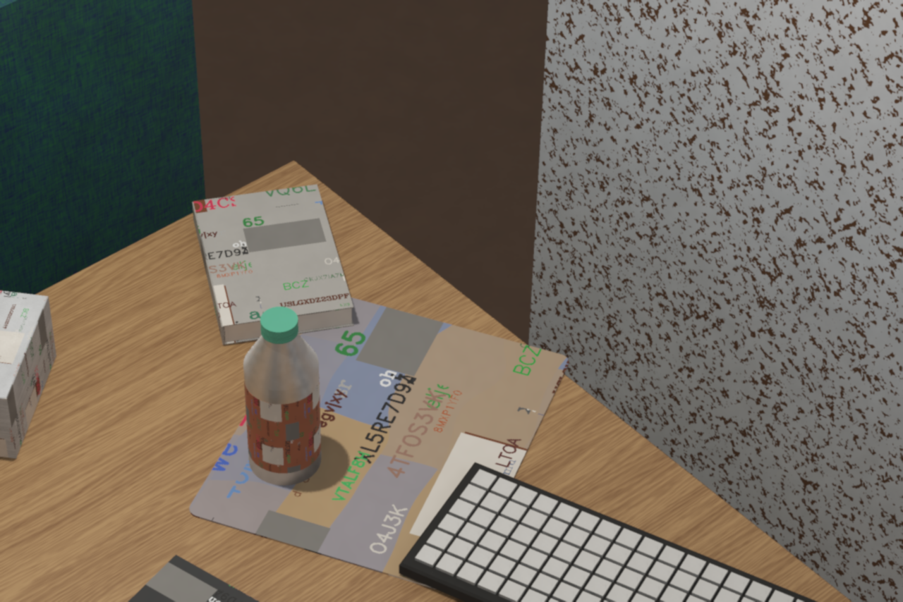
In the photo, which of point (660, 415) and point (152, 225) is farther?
point (660, 415)

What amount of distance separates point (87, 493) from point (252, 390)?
6.90 inches

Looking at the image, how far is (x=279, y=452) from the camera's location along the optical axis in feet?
6.33

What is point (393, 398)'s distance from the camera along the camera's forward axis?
2.04m

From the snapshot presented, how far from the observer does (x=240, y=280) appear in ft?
6.91

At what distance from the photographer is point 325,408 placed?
2.02m

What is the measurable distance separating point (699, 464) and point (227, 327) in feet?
2.40

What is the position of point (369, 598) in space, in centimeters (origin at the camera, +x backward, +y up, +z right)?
(-187.3, -23.8, -6.6)

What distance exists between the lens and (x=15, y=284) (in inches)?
92.89

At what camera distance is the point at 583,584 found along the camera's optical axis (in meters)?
1.87

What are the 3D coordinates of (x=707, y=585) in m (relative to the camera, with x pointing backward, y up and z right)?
(-1.865, -0.227, 0.204)

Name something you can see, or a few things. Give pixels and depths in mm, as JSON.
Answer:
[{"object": "book", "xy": [271, 261], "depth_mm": 2127}]

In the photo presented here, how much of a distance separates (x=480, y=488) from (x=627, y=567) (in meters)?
0.14

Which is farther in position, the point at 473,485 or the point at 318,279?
the point at 318,279

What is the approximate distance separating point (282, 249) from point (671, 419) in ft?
2.10

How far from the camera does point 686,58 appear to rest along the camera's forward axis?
2.30 metres

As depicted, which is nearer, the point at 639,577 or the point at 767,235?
the point at 639,577

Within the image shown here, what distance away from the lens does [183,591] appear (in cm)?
183.4
